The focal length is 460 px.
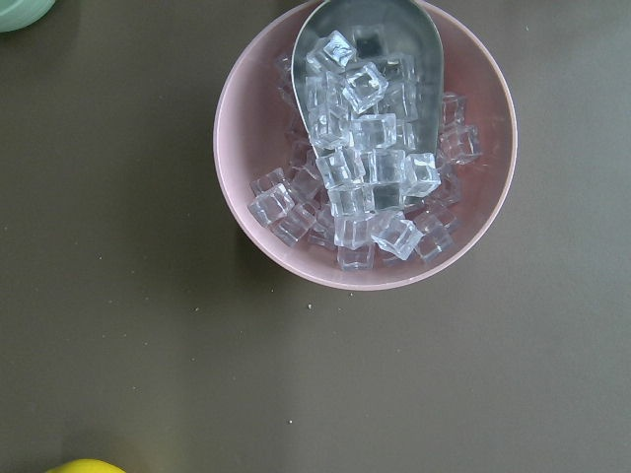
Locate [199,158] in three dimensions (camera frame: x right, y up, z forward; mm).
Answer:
(-103, 68, 401)

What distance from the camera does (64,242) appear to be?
0.404 meters

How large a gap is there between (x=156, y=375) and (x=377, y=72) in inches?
12.09

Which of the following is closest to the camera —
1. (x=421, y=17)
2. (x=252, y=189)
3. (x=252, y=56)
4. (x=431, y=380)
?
(x=421, y=17)

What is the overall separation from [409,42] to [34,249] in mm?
358

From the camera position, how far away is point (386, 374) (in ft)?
1.273

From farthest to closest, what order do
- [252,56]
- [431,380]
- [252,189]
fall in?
1. [431,380]
2. [252,189]
3. [252,56]

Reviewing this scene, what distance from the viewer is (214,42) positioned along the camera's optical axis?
1.328 feet

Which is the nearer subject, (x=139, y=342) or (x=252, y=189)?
(x=252, y=189)

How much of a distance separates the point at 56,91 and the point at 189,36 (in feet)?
0.426

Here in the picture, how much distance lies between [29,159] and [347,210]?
29.9 cm

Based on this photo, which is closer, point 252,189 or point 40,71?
point 252,189

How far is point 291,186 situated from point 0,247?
0.275 m

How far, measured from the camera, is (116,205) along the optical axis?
1.322 ft

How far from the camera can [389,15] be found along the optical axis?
0.965ft

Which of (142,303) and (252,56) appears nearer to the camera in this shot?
(252,56)

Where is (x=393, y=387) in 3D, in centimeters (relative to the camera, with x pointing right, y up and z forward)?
(6.6, -13.0, 38.8)

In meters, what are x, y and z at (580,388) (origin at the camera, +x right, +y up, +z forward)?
(0.221, -0.129, 0.381)

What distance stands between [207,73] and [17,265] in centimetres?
24.1

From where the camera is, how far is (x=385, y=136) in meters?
0.301

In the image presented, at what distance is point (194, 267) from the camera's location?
0.398 metres

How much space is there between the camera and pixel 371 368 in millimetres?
389

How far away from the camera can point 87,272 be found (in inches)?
15.83
